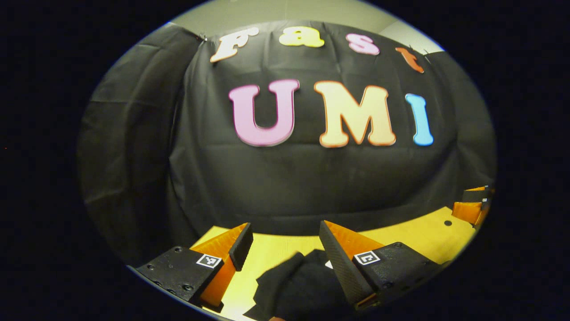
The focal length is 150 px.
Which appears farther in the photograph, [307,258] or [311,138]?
[311,138]

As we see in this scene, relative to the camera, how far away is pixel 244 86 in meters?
0.505

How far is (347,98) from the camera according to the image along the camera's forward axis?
0.450 meters

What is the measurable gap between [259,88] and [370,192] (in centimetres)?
66.3

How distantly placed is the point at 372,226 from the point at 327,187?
0.341 meters

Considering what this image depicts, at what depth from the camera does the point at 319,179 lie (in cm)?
51.1

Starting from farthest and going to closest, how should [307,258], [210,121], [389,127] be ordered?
[210,121], [389,127], [307,258]

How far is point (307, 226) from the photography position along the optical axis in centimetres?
55.1

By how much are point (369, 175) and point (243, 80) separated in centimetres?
69.0

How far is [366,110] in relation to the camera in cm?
43.9

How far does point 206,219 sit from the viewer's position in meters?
0.610

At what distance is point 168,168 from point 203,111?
353 millimetres

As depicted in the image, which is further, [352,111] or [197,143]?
[197,143]

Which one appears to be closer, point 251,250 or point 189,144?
point 251,250

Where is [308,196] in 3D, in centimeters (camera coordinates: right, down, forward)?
(9.1, 15.1, 52.8)

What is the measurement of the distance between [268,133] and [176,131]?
19.36 inches

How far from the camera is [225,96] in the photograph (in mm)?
523

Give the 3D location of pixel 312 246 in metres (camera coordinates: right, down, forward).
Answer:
(0.081, 0.283, 0.341)

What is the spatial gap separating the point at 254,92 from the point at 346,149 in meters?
0.438

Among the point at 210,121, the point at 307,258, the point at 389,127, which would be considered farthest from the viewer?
the point at 210,121

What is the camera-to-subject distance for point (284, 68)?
0.472m

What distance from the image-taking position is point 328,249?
93mm

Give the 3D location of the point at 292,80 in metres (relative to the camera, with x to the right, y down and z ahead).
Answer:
(0.029, -0.362, 0.471)
